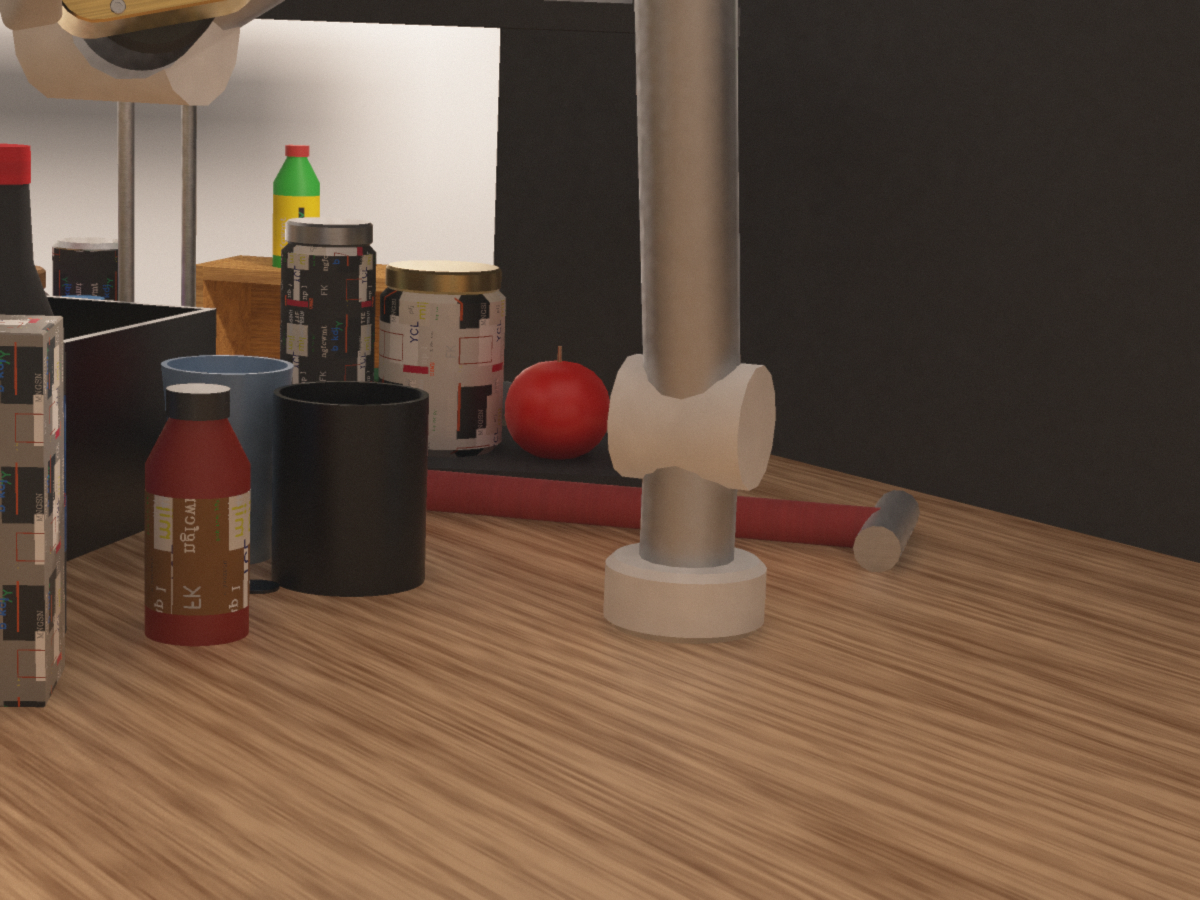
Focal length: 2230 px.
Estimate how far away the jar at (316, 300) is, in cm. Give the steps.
Actual span ≈ 6.1 cm
Opposite edges: (281, 300), (375, 302)
Span in pixels = √((375 − 281)² + (302 − 300)²) = 94 px
Depth = focal length × actual span / span in pixels = 2230 × 6.1 / 94 = 144.7 cm
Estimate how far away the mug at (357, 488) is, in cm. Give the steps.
Actual span ≈ 8.0 cm
Opposite edges: (272, 487), (426, 490)
Span in pixels = √((426 − 272)² + (490 − 487)²) = 154 px
Depth = focal length × actual span / span in pixels = 2230 × 8.0 / 154 = 115.8 cm
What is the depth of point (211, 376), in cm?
118.5
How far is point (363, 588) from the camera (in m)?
1.159
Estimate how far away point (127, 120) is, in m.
1.389
